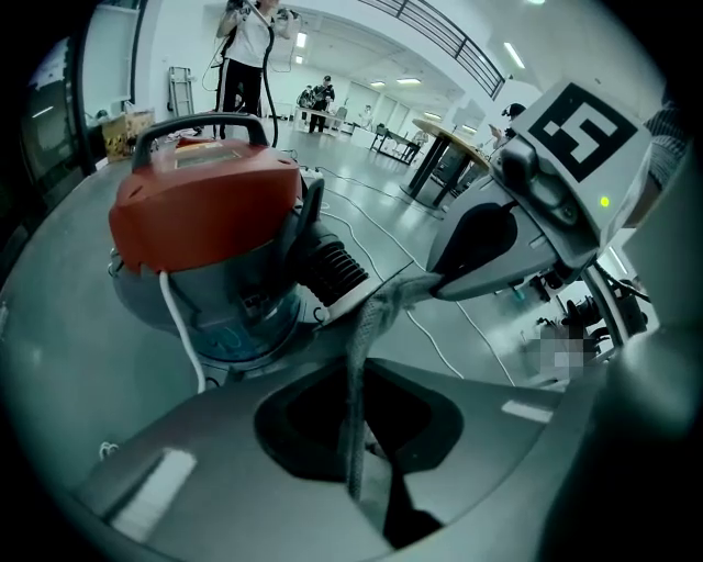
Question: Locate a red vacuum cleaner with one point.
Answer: (x=202, y=209)

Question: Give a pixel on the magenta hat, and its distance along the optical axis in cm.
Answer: I don't see a magenta hat.

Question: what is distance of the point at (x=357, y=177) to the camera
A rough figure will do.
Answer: Roughly 154 centimetres from the viewpoint.

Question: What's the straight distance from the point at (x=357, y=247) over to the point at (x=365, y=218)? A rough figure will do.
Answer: Around 31 centimetres.

